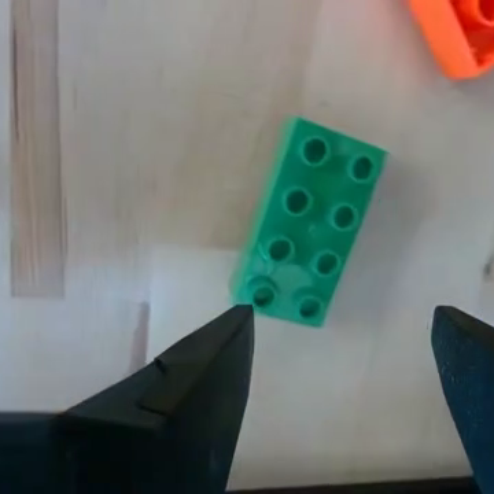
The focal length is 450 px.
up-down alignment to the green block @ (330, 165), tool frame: Up 0.03 metres.
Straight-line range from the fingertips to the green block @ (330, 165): 0.05 metres.
